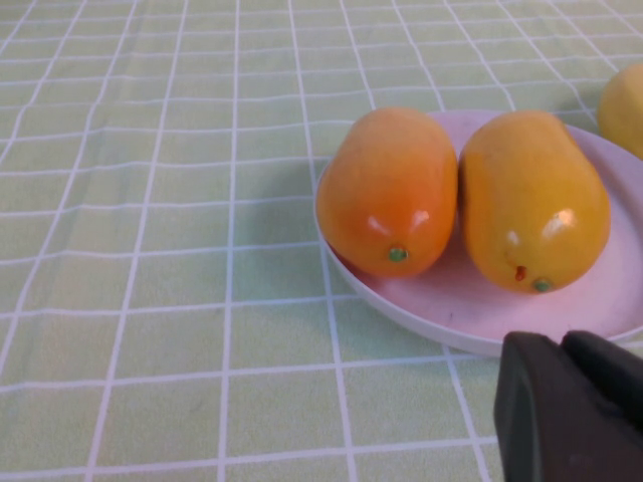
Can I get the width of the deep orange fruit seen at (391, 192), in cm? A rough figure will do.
Approximately 7 centimetres.
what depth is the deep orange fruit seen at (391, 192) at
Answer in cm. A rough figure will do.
Approximately 26 centimetres.
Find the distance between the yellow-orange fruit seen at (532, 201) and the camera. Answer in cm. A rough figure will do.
I'd estimate 25 centimetres.
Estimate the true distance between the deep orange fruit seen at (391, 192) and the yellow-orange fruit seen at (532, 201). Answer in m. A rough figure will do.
My estimate is 0.06 metres.
